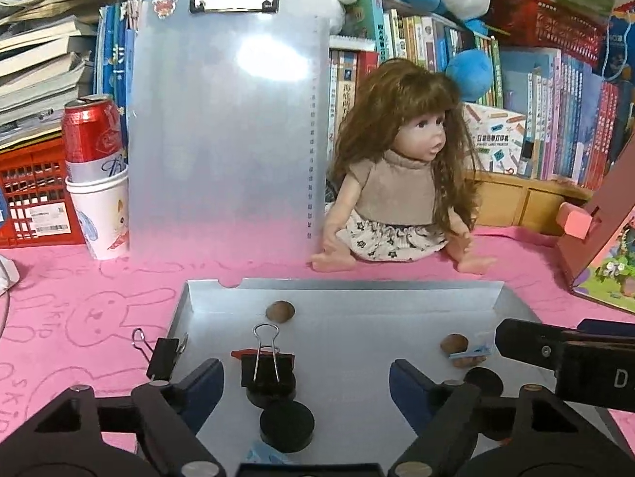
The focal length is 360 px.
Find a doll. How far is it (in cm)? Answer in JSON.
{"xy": [406, 199], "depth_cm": 40.0}
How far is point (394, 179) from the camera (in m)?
0.391
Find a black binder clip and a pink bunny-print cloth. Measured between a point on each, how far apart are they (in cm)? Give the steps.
Black binder clip: at (268, 380), depth: about 22.5 cm
Pink bunny-print cloth: at (76, 309), depth: about 29.8 cm
Offset in the image plane: about 20.1 cm
Depth offset = 29.8 - 22.5 = 7.3 cm
Total distance = sqrt(offset in the image plane^2 + depth offset^2) = sqrt(20.1^2 + 7.3^2) = 21.4 cm
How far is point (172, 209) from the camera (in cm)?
38.0
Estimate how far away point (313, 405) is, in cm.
23.3
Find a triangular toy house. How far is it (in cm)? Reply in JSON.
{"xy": [620, 243], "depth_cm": 33.6}
